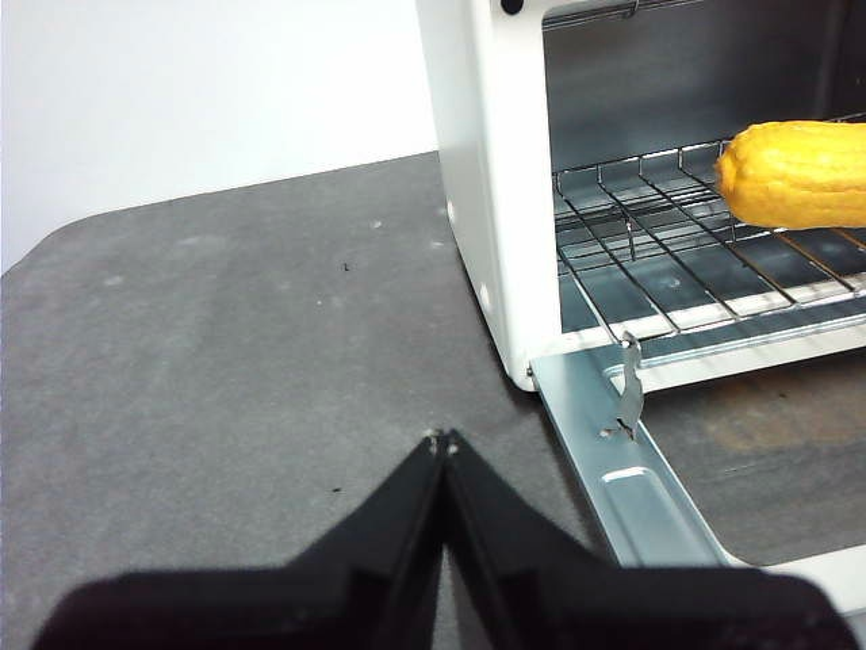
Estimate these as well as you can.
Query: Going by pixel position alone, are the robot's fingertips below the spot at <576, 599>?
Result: no
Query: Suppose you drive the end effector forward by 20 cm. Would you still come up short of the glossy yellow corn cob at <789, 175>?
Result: no
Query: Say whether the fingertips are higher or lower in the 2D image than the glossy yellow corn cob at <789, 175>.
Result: lower
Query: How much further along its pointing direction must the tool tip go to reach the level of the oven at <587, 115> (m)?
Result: 0.353
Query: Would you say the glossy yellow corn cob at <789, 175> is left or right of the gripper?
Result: right
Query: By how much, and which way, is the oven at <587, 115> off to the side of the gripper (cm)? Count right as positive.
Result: 10.1
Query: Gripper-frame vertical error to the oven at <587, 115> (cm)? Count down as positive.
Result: -5.8
